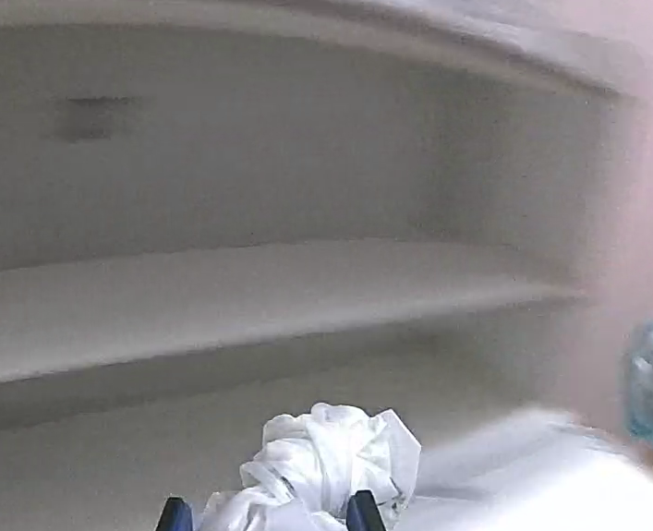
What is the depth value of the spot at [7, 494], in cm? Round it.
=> 28
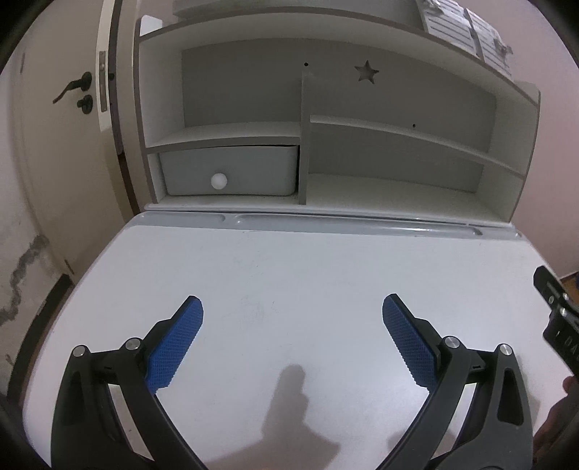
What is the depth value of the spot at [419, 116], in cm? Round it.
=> 36
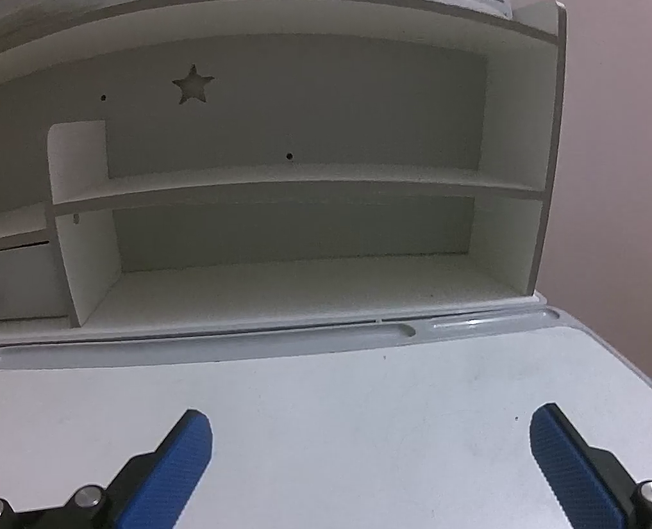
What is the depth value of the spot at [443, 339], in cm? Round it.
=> 33
